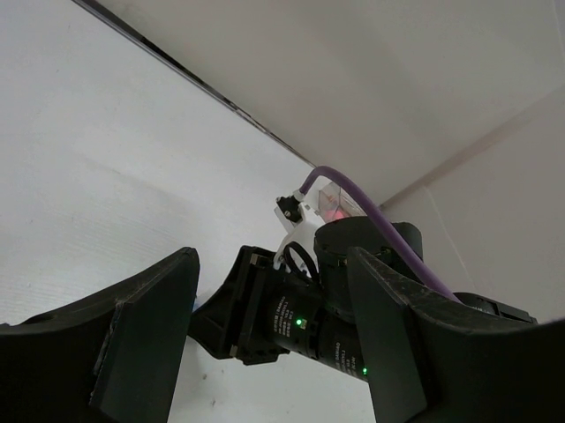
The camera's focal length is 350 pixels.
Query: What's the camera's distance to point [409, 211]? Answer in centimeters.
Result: 98.5
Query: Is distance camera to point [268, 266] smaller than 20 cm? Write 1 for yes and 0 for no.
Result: 0
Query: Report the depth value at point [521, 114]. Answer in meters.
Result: 0.827
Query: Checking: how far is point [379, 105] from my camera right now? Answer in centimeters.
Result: 76.0
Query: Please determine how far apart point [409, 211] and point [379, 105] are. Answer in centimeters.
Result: 35.4
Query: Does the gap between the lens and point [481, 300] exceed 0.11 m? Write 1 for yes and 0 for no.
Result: 1
